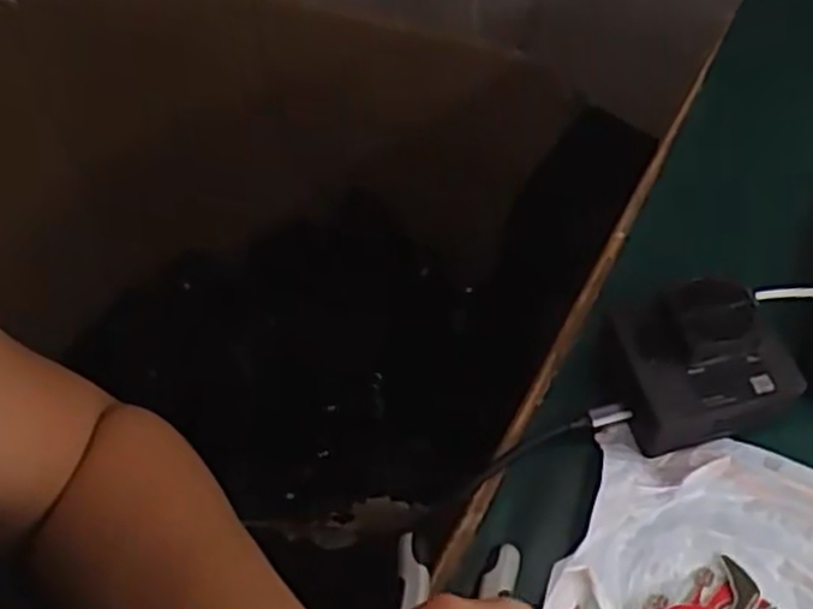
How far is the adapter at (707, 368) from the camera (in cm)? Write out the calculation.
Endpoints: (622, 399), (792, 356)
Physical size: about 8.4 cm
Size in pixels = sqrt((792 - 622)^2 + (399 - 356)^2) = 175 px
Focal length: about 880 px
Distance from the camera = focal length * physical size / size in pixels = 880 * 8.4 / 175 = 42.2 cm
